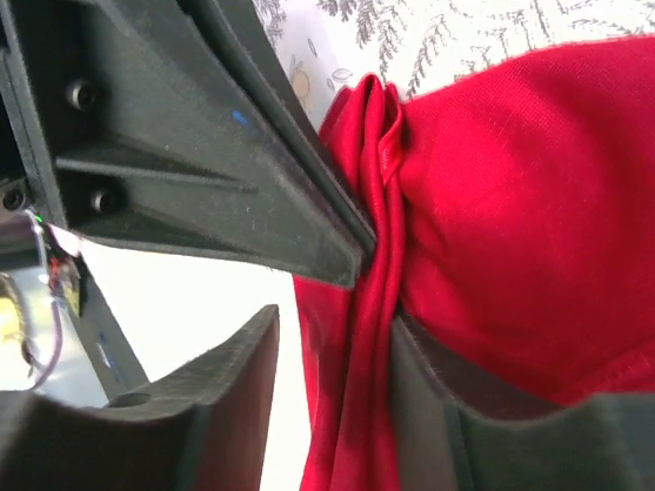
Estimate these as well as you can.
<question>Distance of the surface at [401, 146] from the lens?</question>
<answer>approx. 123 mm</answer>
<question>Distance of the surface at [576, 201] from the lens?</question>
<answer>approx. 95 mm</answer>
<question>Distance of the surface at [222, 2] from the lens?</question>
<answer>approx. 110 mm</answer>
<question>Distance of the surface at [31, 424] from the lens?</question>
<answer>approx. 34 mm</answer>
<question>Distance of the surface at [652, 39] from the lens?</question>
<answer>approx. 86 mm</answer>
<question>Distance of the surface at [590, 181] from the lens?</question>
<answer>approx. 93 mm</answer>
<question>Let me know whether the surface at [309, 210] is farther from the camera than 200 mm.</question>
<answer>no</answer>
